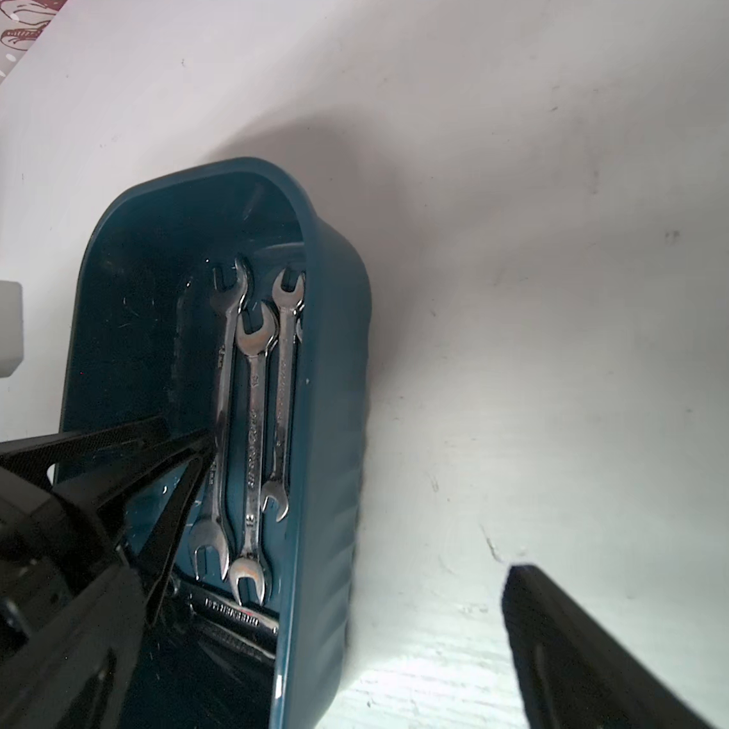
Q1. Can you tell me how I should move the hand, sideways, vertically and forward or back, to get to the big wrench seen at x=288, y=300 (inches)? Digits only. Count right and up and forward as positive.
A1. [-0.6, 0.1, 6.1]

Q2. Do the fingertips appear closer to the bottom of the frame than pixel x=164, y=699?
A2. no

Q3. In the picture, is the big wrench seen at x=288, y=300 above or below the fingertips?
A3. above

